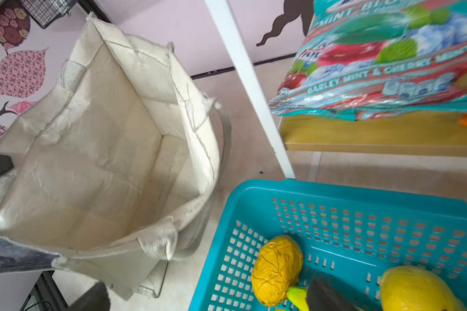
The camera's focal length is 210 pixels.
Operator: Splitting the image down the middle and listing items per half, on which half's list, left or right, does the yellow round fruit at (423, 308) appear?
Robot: right
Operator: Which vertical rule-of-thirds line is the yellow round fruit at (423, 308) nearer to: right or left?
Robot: right
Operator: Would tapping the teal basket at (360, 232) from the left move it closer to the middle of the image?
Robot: no
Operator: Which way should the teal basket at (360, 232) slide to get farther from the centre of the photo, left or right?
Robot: right
